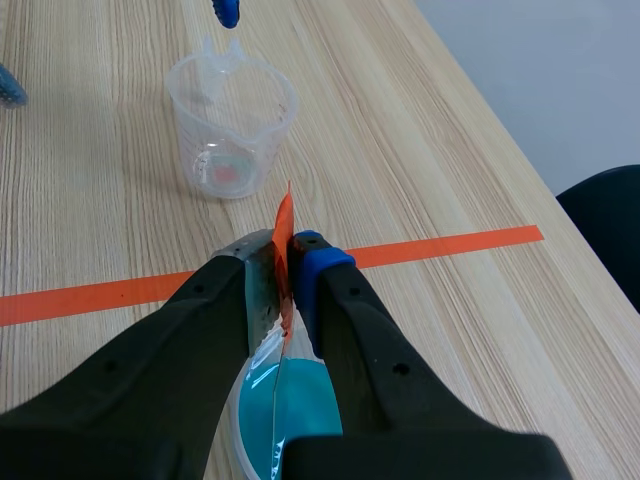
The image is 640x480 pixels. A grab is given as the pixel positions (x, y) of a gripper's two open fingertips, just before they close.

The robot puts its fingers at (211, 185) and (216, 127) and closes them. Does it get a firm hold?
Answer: Yes

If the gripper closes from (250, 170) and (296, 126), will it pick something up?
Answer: No

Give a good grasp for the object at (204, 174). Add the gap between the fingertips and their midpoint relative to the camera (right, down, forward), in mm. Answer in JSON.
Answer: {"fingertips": [[155, 121], [249, 85]], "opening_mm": 90, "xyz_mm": [-95, -108, 310]}

